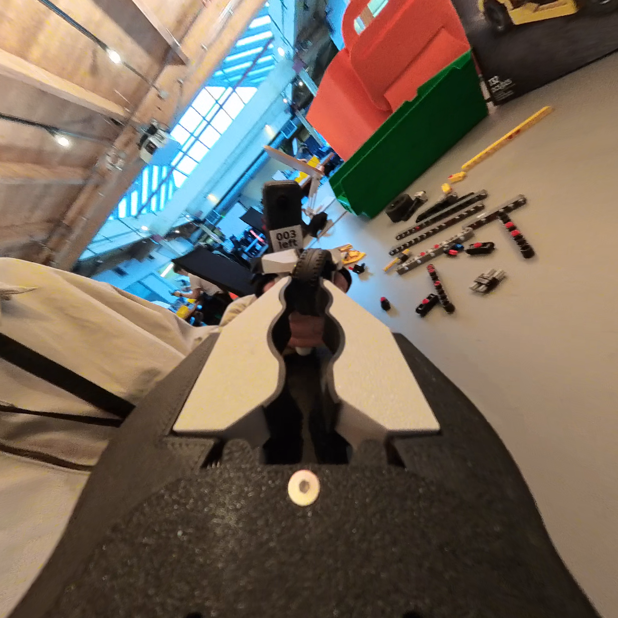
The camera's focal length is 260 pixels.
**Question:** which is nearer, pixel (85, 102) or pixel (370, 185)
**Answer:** pixel (370, 185)

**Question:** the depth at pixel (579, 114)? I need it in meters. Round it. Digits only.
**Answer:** 0.28

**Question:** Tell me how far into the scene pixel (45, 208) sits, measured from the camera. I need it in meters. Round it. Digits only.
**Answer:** 4.11

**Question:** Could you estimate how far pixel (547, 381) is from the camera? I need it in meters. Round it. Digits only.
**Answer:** 0.14

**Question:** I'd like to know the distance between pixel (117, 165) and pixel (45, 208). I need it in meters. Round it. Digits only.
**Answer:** 1.31

